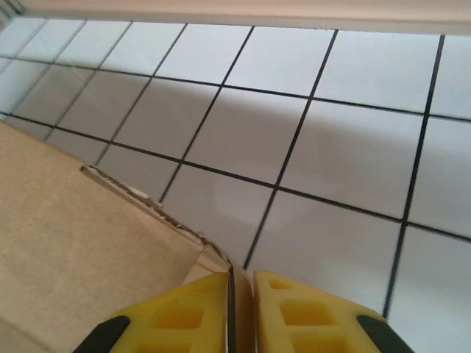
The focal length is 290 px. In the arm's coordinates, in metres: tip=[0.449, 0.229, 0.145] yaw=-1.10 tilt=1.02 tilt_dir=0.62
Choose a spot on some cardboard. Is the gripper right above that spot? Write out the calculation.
Cardboard: pixel (90, 248)
Spot straight below the gripper: (286, 322)
Gap right in the picture ≈ -0.038 m
Gap up in the picture ≈ 0.008 m
Picture right, in the arm's axes = (cos(yaw), sin(yaw)) = (cos(-1.10), sin(-1.10)) = (0.454, -0.891)
Picture up, in the arm's axes = (-sin(yaw), cos(yaw)) = (0.891, 0.454)
Move = gap right × picture right + gap up × picture up = -0.038 × (0.454, -0.891) + 0.008 × (0.891, 0.454) = (-0.010, 0.037) m
Goal = tip + move = (0.449, 0.229) + (-0.010, 0.037) = (0.439, 0.266) m
Distance to move = √((-0.010)² + 0.037²) = 0.038 m
Lined up (within 0.02 m)? 0.038 ≥ 0.02, so no
